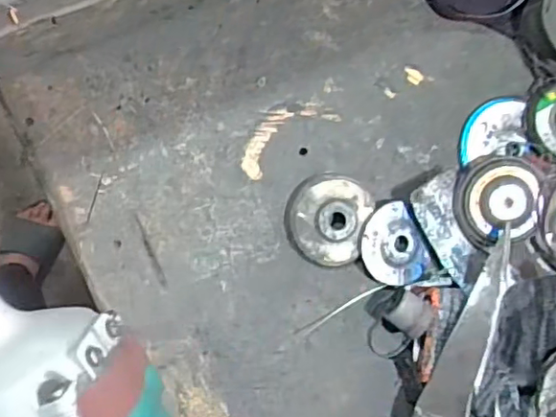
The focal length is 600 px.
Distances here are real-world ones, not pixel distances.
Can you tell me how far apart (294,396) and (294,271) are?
0.114m

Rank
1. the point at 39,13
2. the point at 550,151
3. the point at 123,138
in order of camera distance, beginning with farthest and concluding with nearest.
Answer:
the point at 550,151 > the point at 123,138 > the point at 39,13

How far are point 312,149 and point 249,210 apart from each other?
7.9cm

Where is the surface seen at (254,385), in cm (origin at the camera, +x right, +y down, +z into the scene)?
(-2.2, 16.0, 54.5)

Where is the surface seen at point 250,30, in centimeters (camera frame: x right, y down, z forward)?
(-2.4, -15.6, 53.2)

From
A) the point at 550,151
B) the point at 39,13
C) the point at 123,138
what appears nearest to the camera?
the point at 39,13

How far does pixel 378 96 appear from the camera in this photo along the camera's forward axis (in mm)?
557

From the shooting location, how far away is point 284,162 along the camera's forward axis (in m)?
0.539

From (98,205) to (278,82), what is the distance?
0.191m

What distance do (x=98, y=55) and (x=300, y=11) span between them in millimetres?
181

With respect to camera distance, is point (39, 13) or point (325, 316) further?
point (325, 316)

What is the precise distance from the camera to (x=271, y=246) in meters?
0.542

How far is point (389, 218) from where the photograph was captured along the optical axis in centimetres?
55.2

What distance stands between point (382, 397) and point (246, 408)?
129 mm

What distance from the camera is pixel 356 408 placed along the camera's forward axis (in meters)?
0.566

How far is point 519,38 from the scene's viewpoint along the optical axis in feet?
1.887

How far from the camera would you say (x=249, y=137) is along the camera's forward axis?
53.5cm

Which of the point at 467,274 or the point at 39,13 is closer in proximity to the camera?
the point at 39,13

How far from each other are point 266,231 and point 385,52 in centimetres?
19.6

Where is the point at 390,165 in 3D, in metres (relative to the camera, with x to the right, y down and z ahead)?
(0.103, -0.039, 0.559)

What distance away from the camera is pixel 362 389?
56.7 centimetres

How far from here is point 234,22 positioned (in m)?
0.528
